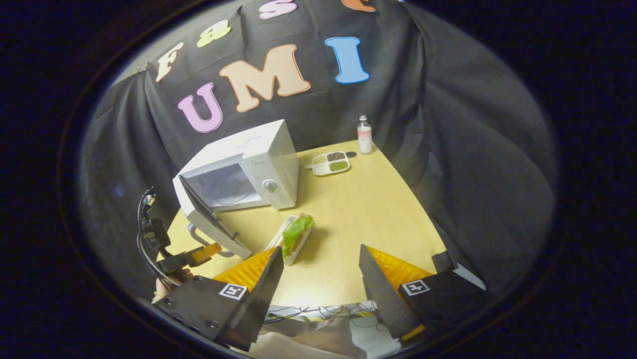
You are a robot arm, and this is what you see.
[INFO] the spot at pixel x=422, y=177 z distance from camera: 0.959m
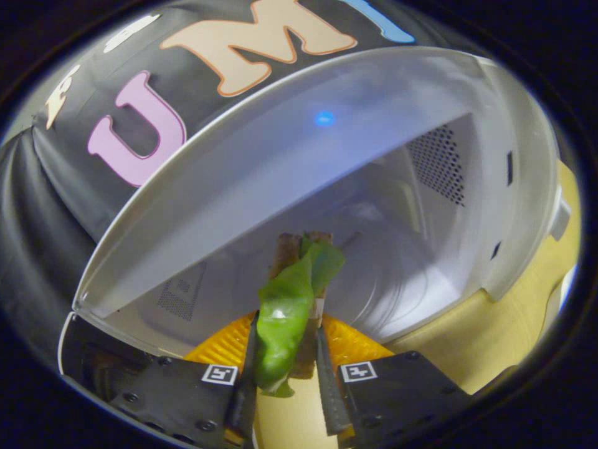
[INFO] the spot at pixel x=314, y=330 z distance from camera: 0.109m
